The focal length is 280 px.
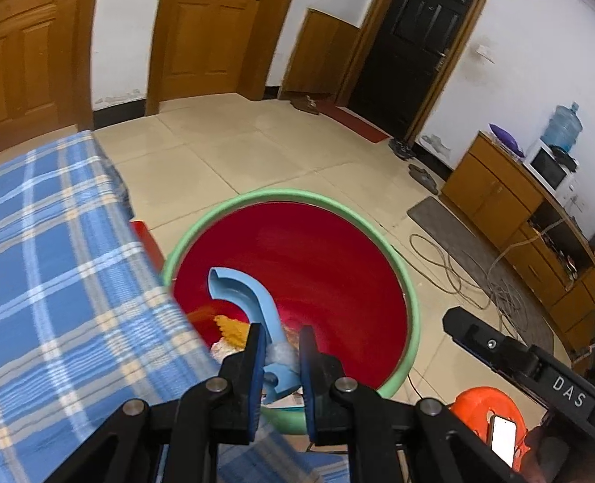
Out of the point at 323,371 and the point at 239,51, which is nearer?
the point at 323,371

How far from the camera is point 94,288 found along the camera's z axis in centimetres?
14.8

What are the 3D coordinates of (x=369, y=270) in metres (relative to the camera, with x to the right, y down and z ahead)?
(0.084, 0.034, 0.314)

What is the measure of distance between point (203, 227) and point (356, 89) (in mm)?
2834

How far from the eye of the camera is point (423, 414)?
0.196ft

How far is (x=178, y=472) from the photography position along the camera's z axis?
3.9 cm

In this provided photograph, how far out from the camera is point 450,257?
131.2 centimetres

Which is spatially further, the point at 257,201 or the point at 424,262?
the point at 424,262

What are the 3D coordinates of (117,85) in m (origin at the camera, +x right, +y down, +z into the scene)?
(-1.008, -0.924, 1.130)

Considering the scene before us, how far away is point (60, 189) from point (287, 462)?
303mm

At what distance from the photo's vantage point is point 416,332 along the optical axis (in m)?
0.220

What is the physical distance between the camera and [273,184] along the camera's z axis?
125.9 cm

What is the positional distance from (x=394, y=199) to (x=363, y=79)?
1665 millimetres

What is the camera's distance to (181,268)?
0.238 metres

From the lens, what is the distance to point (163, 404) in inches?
2.62

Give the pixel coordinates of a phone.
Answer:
(502, 440)

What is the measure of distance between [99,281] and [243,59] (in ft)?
7.518

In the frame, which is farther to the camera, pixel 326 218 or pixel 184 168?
pixel 184 168

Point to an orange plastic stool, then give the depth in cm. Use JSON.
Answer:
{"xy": [475, 402], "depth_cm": 29.7}

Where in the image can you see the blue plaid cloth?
[34,280]
